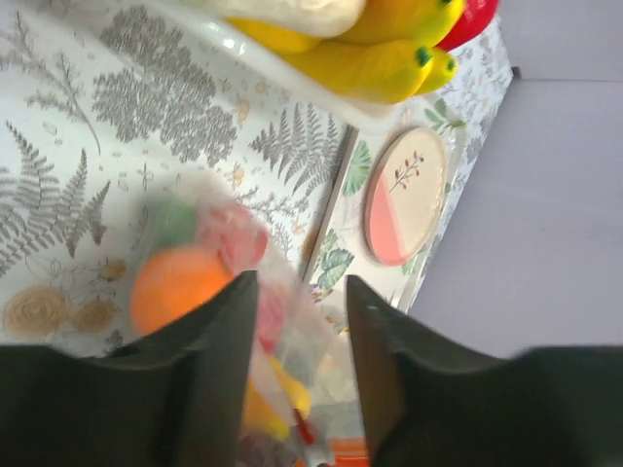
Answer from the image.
Looking through the camera, the spot at (439, 29) is about 19cm away.
For the spot at (194, 265) versus the spot at (539, 327), closer to the camera is the spot at (194, 265).
The front-to-back separation from the spot at (247, 110) back to the spot at (503, 326) is 35cm.
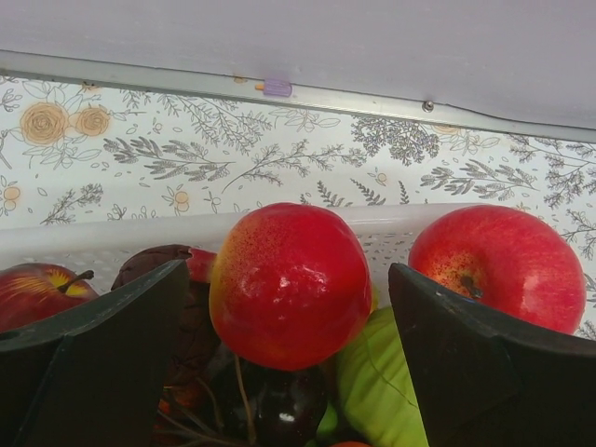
Looking through the camera, the spot at (197, 170) is about 31cm away.
For the spot at (216, 208) versus the spot at (198, 237), closer to the camera is the spot at (198, 237).
